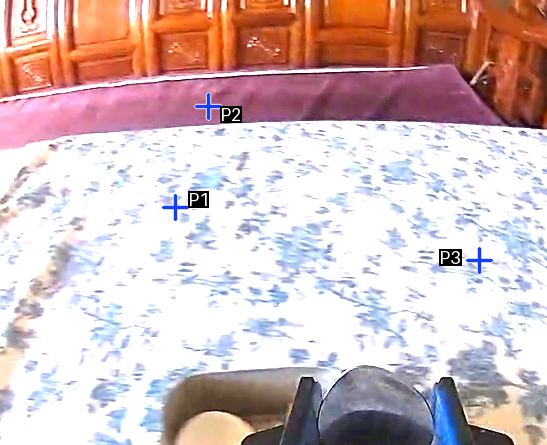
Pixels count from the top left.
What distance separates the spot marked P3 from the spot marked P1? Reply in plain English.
approx 33.6 centimeters
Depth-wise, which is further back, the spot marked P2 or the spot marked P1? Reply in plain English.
It's the spot marked P2.
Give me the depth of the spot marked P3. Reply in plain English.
The camera is 45.3 centimeters from the spot marked P3.
